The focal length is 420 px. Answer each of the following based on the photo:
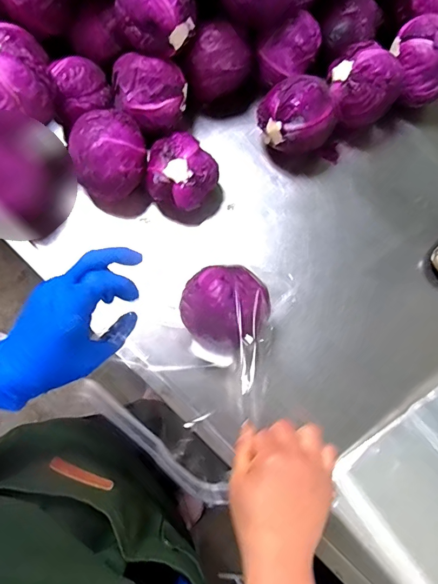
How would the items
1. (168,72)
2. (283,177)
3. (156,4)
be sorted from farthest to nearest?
(283,177) > (168,72) > (156,4)

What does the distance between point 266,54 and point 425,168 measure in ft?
0.992

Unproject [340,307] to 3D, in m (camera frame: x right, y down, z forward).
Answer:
(0.182, 0.024, 0.624)

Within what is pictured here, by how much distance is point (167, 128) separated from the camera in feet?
2.107

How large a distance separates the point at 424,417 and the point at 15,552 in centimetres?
51.6

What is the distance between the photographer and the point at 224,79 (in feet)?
2.072

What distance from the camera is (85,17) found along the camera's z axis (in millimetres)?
597

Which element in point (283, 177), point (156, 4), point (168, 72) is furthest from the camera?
point (283, 177)

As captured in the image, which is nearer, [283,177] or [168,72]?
[168,72]

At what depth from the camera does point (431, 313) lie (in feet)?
2.020

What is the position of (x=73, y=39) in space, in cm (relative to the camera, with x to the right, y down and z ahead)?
(-21.1, -36.8, 60.9)

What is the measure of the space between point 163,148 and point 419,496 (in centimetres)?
57.8

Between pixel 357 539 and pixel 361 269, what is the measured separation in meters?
0.367

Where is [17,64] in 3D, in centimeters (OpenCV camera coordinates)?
(-24.7, -27.8, 51.2)

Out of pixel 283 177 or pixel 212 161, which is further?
pixel 283 177

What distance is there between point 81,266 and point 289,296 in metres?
0.369

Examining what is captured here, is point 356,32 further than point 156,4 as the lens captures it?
Yes

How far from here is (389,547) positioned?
1.766 ft

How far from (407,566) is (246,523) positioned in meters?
0.339

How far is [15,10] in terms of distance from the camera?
1.952 feet

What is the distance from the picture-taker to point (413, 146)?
671mm

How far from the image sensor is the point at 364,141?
0.695 metres

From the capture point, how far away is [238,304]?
510 mm
